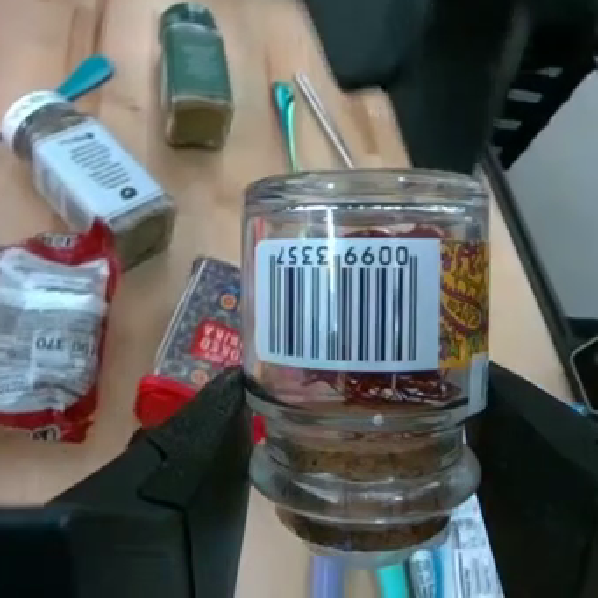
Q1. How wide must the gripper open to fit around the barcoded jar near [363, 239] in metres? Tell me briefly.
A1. 0.036 meters or so.

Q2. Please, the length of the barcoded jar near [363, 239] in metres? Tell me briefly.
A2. Approximately 0.057 meters.

